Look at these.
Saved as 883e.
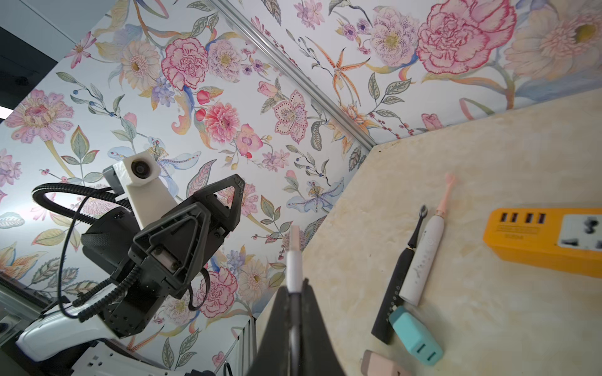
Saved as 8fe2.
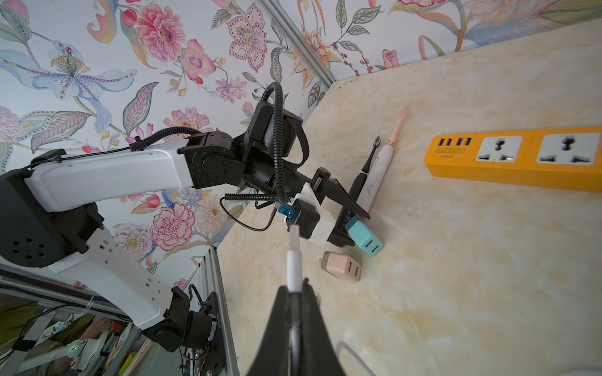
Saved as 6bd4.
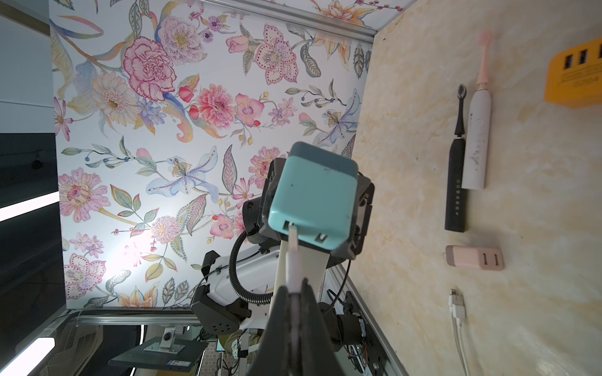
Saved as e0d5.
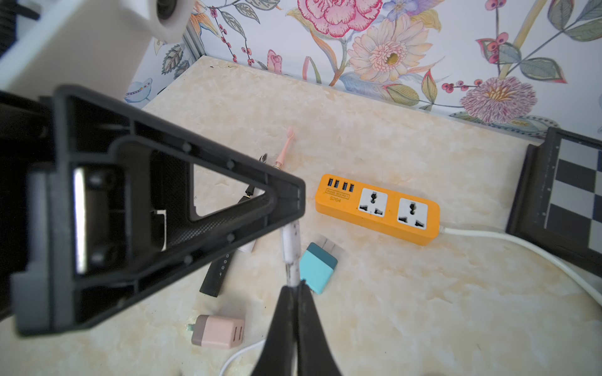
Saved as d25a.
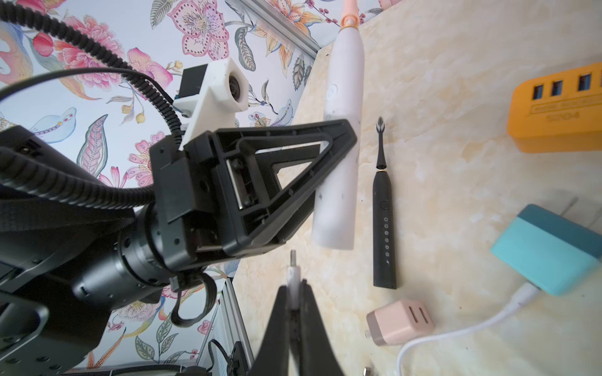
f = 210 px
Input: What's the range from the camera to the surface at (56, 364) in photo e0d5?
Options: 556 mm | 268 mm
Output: 268 mm
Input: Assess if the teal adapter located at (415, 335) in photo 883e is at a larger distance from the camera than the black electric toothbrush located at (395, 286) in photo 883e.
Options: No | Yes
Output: No
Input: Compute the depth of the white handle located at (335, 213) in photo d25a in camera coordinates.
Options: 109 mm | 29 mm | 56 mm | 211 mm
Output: 109 mm
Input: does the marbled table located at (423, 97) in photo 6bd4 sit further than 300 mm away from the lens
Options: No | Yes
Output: Yes
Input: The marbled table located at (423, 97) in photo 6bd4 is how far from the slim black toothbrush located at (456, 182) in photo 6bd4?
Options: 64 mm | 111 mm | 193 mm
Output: 193 mm
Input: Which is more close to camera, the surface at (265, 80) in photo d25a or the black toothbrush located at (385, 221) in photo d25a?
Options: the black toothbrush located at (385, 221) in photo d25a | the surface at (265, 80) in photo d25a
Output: the black toothbrush located at (385, 221) in photo d25a
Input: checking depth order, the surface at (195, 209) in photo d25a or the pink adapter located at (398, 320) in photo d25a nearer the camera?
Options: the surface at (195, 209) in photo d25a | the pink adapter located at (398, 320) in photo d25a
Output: the surface at (195, 209) in photo d25a
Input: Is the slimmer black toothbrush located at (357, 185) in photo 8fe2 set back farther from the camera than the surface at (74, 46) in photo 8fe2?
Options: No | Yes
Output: No
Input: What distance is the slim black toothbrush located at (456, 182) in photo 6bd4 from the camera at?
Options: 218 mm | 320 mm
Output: 320 mm
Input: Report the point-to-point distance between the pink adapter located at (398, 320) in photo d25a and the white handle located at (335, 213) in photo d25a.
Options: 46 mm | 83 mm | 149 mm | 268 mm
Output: 149 mm
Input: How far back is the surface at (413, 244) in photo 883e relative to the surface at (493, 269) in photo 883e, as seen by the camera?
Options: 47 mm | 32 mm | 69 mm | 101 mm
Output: 101 mm
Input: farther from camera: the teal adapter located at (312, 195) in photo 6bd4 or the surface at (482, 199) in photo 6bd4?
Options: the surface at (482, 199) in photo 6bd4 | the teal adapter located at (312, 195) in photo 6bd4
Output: the surface at (482, 199) in photo 6bd4
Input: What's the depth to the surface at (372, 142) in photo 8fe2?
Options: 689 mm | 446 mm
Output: 446 mm
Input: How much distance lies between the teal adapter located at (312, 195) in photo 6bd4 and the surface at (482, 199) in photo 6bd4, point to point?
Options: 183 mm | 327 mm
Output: 327 mm
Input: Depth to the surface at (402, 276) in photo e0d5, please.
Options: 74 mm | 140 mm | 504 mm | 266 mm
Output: 266 mm
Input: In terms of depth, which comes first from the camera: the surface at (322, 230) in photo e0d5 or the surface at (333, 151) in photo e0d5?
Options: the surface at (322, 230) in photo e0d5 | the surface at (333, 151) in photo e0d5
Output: the surface at (322, 230) in photo e0d5
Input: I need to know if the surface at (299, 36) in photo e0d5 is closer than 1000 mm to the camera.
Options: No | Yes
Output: Yes
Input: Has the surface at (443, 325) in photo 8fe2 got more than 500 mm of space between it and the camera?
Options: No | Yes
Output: No
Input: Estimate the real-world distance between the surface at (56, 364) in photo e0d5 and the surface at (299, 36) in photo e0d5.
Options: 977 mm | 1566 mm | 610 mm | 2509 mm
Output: 610 mm
